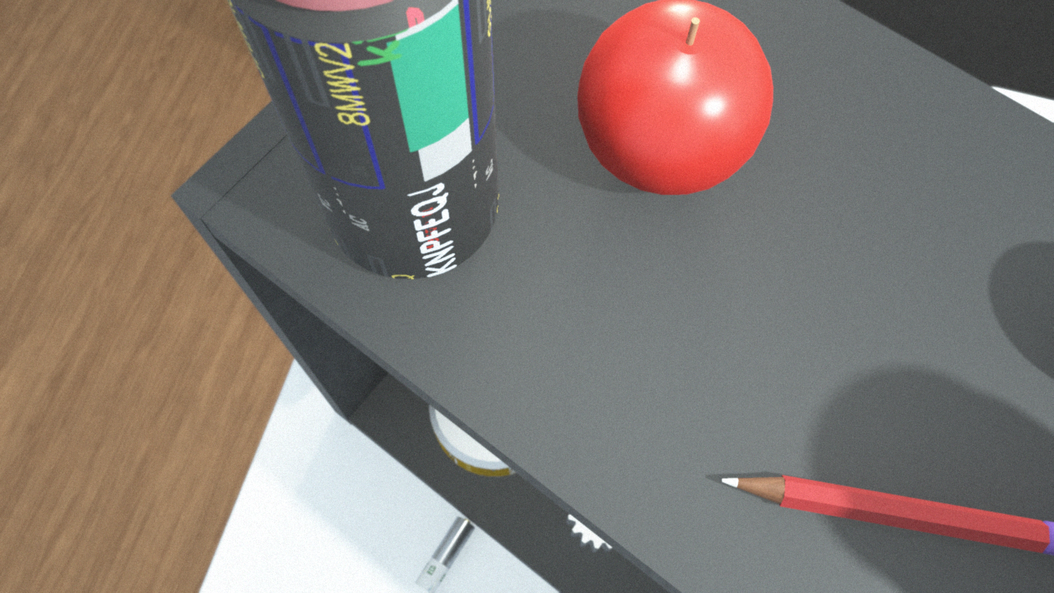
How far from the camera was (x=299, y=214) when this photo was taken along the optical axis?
0.321 metres

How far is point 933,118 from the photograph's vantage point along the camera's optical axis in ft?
1.113

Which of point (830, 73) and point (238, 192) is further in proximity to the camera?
point (830, 73)

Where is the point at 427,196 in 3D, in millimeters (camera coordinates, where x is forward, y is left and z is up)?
(255, 29, 29)

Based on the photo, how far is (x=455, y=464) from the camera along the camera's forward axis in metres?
0.585

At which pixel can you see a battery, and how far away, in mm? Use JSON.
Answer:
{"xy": [445, 554], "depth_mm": 564}

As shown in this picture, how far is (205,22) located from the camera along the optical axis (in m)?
1.786

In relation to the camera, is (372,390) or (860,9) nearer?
(372,390)

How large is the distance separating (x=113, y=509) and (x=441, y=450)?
3.473 ft

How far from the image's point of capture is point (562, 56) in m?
0.349

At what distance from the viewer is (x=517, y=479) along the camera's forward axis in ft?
1.908

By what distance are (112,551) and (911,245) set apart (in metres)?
1.405

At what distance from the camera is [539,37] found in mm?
352

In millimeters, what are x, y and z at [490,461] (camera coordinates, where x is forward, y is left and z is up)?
(551, 23, -104)

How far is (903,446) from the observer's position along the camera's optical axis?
290mm

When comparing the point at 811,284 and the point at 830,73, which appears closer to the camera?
the point at 811,284

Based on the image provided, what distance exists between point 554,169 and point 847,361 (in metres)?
0.125

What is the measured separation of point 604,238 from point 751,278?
0.179ft
